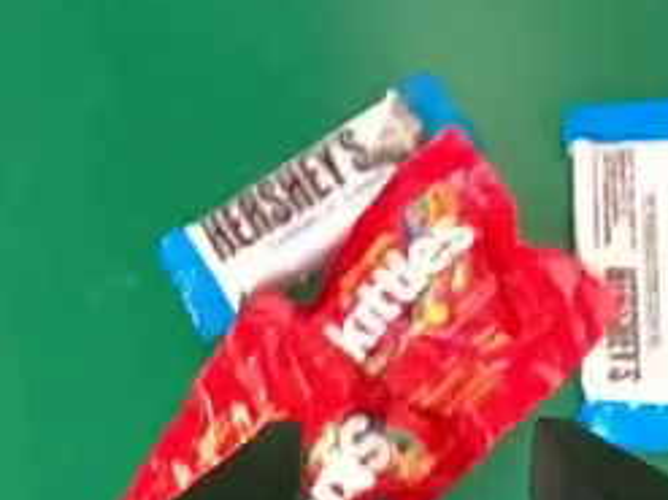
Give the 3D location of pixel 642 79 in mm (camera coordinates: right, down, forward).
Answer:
(88, -48, 251)

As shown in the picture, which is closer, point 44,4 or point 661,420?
point 661,420

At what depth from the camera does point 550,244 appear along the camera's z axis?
245 mm

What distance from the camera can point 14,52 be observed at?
268mm

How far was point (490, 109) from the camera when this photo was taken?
0.830ft

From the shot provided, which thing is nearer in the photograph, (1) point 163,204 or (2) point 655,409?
(2) point 655,409

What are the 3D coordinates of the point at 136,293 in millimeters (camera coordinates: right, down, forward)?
(-57, 13, 253)

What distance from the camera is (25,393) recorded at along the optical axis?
0.251 meters

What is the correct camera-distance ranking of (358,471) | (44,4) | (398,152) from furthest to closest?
(44,4) → (398,152) → (358,471)

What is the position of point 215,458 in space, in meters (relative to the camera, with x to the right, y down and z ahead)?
(-0.032, 0.056, 0.231)

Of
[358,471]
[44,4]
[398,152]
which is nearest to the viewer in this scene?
[358,471]

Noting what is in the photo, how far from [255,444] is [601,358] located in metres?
0.158

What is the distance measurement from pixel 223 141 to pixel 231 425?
83 millimetres

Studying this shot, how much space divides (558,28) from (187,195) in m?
0.117

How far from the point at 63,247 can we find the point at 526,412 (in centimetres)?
14.0

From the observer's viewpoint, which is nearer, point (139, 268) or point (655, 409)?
point (655, 409)

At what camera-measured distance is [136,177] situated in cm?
25.9

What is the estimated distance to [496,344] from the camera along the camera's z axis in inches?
9.16

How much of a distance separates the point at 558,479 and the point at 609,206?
0.160 metres

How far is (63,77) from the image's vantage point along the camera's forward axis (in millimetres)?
266

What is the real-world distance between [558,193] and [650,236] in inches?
1.10

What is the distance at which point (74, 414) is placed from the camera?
9.80 inches

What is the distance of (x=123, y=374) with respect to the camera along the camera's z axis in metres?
0.250
